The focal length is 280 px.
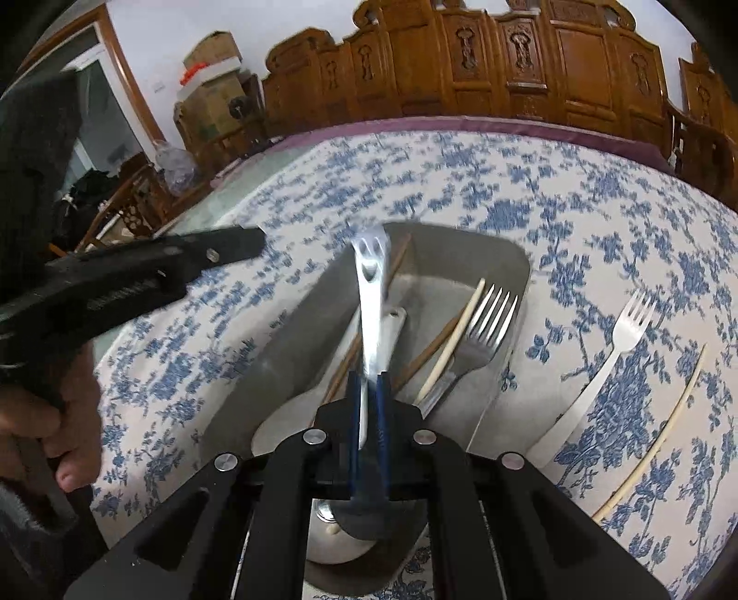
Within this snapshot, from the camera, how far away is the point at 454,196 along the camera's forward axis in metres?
0.299

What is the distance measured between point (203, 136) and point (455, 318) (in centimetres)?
194.2

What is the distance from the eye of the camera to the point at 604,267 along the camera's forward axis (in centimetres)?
18.0

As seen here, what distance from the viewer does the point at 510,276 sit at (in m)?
0.168

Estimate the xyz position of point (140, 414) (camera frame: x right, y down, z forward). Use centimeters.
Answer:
(-25.0, 11.3, 22.3)

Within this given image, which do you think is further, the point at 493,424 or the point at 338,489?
the point at 493,424

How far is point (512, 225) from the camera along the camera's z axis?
9.54 inches

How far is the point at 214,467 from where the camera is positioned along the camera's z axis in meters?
0.061

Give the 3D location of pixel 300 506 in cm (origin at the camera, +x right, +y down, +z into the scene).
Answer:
(-1.5, 4.5, 5.4)

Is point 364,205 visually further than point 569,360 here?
Yes

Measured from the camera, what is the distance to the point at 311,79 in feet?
3.719

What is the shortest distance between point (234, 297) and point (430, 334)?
0.221 meters

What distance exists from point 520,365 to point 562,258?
0.376 feet

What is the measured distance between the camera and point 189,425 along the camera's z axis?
0.200 m

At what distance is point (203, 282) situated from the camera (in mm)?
344

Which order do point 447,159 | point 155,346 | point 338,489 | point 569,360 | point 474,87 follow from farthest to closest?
point 474,87 > point 447,159 > point 155,346 > point 569,360 > point 338,489

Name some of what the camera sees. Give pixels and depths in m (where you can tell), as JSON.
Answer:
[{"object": "smiley spoon", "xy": [371, 295]}, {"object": "metal fork", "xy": [479, 333], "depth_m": 0.179}]

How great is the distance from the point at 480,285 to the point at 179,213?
5.460 ft
